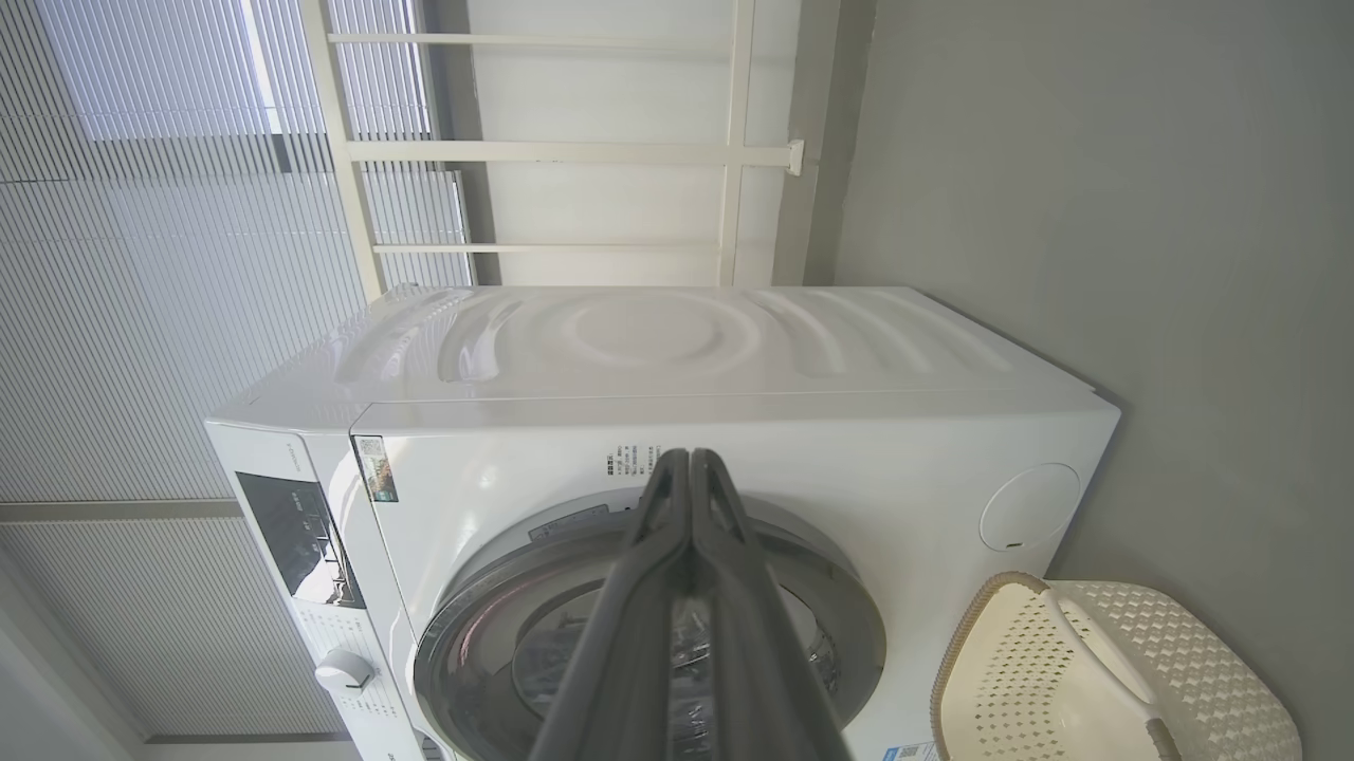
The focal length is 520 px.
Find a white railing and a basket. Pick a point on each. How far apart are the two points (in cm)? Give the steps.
White railing: at (350, 151), depth ~ 99.1 cm
Basket: at (1045, 699), depth ~ 52.5 cm
Gap across the image ~ 127.7 cm
Depth gap = 99.1 - 52.5 = 46.6 cm
Distance = sqrt(gap across the image**2 + depth gap**2) = sqrt(127.7**2 + 46.6**2) = 135.9 cm
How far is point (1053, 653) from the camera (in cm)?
50.2
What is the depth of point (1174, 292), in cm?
41.3
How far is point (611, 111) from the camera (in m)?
1.054
